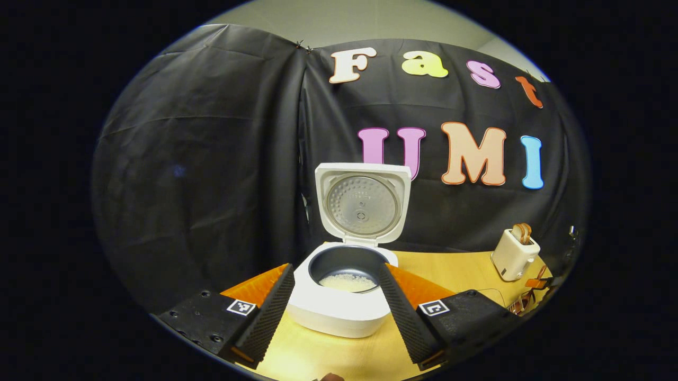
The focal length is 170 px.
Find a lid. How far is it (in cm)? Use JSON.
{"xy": [363, 188], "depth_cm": 38.7}
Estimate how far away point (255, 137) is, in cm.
55.6
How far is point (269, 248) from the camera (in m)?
0.70
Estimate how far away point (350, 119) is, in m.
0.72
